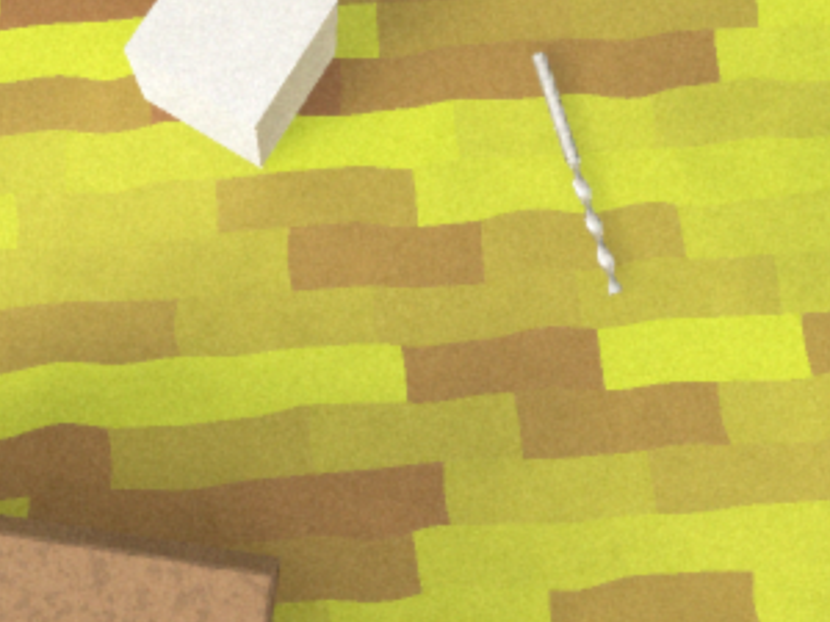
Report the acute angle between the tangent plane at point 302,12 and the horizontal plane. 0°
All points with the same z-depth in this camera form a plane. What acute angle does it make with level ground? 9°
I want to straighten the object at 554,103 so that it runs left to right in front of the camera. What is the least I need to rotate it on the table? 74°
